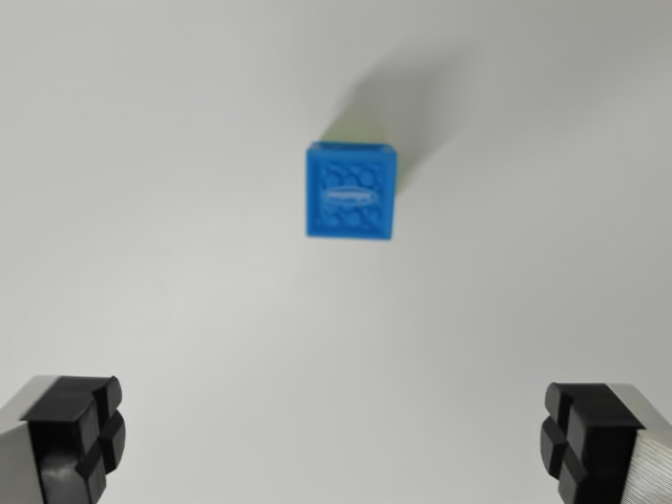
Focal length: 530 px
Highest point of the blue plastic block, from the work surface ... 4.0 inches.
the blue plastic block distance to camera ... 12.6 inches.
